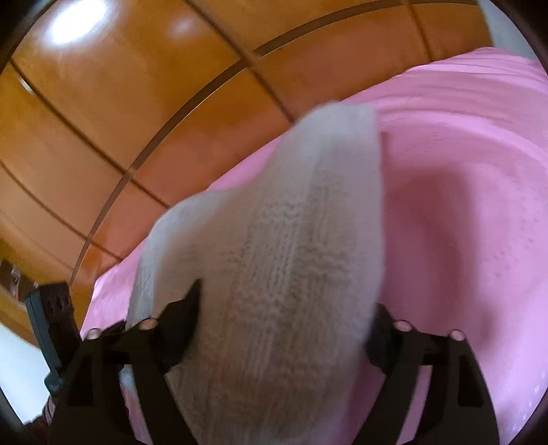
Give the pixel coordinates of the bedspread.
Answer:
(480, 191)

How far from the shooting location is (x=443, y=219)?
0.383 ft

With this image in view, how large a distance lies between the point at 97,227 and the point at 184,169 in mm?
412

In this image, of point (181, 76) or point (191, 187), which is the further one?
point (191, 187)

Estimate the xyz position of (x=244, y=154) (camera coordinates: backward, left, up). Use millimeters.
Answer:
(-435, 63, 163)

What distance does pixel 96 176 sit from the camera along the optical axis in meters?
0.40

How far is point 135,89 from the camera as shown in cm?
28.5

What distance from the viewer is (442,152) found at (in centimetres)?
14.3

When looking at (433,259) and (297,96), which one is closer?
(433,259)

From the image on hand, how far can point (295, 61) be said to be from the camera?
0.30 metres

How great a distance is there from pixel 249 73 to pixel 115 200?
1.551 feet

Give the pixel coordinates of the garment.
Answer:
[280,245]

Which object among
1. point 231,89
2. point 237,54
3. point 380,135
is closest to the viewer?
point 380,135

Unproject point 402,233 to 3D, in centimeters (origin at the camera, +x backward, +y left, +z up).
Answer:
(-13.4, -9.4, -0.3)

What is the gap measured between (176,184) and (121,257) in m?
0.44

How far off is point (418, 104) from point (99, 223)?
84.0 centimetres

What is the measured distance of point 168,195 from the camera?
0.49m

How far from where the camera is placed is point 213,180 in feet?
1.55

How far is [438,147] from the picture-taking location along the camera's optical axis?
0.15 meters
